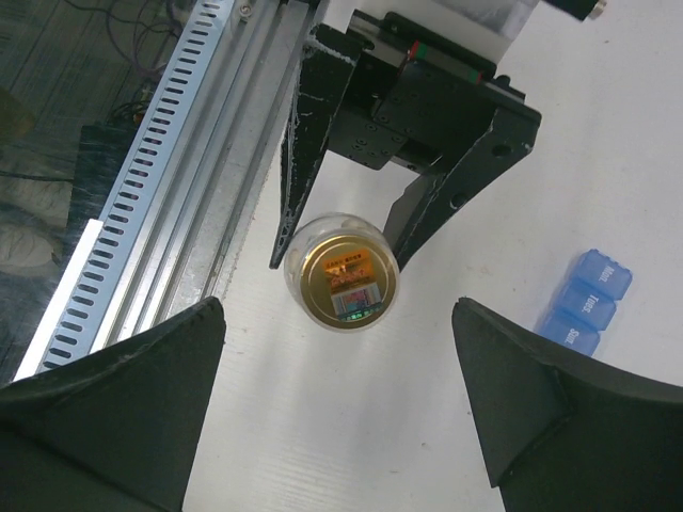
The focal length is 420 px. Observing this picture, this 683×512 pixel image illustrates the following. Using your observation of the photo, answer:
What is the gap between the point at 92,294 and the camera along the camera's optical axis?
34.0 centimetres

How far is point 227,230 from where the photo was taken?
35.4 centimetres

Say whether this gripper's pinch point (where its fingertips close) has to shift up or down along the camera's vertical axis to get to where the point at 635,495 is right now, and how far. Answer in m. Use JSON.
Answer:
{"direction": "down", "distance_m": 0.018}

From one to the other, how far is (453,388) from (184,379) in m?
0.260

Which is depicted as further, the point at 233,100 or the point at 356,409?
the point at 233,100

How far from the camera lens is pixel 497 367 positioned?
10.8cm

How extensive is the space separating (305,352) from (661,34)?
45.7 centimetres

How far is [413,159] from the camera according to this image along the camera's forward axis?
23.5 cm

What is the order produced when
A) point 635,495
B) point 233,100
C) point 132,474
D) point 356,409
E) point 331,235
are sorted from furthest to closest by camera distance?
point 233,100 > point 356,409 > point 331,235 > point 132,474 > point 635,495

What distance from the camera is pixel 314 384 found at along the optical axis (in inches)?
12.78

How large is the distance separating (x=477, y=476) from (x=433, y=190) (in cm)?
23.6

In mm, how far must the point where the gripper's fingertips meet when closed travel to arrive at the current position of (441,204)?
80

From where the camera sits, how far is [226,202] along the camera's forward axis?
1.183 feet

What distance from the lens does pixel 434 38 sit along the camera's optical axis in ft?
0.526

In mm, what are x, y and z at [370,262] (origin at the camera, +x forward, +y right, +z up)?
(156, 10, -1)

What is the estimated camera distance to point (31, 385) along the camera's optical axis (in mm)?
73

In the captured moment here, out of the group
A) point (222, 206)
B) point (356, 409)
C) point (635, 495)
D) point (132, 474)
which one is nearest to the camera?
point (635, 495)

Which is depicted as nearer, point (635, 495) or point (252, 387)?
point (635, 495)

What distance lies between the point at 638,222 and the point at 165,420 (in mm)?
404

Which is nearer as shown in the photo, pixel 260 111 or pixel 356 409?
pixel 356 409

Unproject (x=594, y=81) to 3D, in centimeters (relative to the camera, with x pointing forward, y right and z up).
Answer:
(39.1, 24.0, 16.9)

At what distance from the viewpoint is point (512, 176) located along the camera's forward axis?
0.368 m

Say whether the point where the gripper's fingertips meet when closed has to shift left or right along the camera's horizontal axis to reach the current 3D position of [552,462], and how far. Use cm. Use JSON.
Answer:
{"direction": "right", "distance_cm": 4.3}

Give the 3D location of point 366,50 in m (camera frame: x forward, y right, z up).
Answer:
(0.167, 0.009, 0.085)

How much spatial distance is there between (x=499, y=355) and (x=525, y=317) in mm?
258

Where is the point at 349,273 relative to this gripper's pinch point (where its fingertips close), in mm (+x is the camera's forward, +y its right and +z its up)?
(6, 4, 12)

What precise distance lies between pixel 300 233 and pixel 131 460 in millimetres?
123
